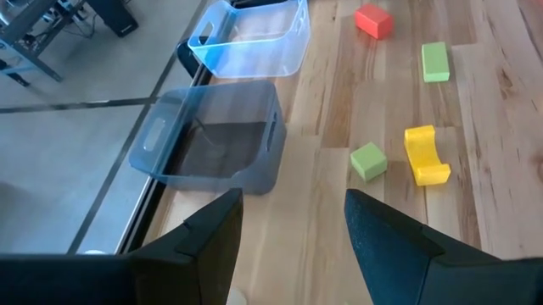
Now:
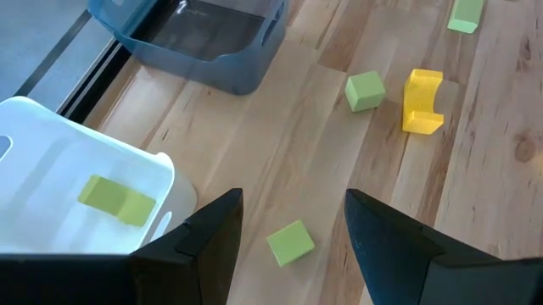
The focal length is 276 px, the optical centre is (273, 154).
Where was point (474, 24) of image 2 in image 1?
[447, 73]
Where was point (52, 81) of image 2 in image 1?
[105, 211]
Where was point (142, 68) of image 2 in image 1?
[177, 192]
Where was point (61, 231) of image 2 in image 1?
out of view
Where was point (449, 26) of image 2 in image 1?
[425, 80]
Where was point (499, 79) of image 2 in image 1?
[490, 111]
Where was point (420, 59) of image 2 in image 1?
[410, 116]
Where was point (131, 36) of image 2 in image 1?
[163, 172]
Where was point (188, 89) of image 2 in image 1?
hidden
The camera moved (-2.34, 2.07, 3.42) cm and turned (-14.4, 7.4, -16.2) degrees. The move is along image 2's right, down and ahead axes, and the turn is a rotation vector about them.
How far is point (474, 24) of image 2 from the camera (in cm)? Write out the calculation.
Match in image 1: (447, 73)
Lens distortion: small
Without the rotation = (447, 73) rotated by (14.4, -7.4, 16.2) degrees = (438, 51)
Parallax in x = 438 - 474 = -36 px
Pixels from centre = 438 - 273 = 165 px
Depth = (focal length * move right - pixels from centre * move ahead) / parallax = (276 * (-2.34) - 165 * 3.42) / (-36) = (-645.84 - 564.3) / (-36) = -1210.14 / (-36) = 33.6 cm
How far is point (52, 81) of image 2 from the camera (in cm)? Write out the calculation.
Match in image 1: (105, 211)
Lens distortion: small
Without the rotation = (105, 211) rotated by (14.4, -7.4, 16.2) degrees = (51, 85)
Parallax in y = 85 - 81 = 4 px, too small to triangulate
Estimated depth: about 160.2 cm
